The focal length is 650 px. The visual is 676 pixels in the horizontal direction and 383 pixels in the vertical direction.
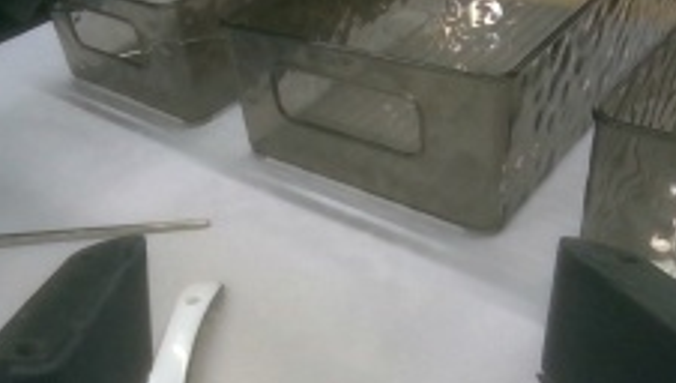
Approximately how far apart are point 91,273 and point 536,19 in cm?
43.2

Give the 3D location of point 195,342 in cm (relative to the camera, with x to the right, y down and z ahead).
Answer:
(-5.8, 6.2, 25.9)

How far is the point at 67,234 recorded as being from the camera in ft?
1.064

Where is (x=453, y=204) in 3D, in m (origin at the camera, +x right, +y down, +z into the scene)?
(0.050, 0.006, 0.292)

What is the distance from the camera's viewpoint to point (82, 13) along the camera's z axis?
1.367 feet

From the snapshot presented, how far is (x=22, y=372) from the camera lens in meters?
0.062

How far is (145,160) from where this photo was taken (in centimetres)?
37.6

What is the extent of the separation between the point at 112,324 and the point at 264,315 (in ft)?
0.626

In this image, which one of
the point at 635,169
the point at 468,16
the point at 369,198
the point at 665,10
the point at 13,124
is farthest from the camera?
the point at 468,16

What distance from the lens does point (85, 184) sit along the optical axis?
0.362 m

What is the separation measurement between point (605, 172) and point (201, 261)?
0.570ft

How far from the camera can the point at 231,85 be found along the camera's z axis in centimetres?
40.7

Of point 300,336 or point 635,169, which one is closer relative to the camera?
point 635,169

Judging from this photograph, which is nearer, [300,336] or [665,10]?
[300,336]

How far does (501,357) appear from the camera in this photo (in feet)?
0.783

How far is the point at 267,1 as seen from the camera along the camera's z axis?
1.141 feet

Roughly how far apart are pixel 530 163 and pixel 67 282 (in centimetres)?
24.6

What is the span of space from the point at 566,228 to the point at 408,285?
7.6cm

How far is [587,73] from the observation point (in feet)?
1.032

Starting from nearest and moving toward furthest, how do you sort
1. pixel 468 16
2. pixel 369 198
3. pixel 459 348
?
pixel 459 348, pixel 369 198, pixel 468 16

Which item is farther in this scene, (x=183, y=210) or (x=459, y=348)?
(x=183, y=210)

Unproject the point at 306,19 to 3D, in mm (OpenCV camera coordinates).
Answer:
(-19, -97, 376)

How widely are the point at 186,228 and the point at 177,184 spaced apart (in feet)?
0.137
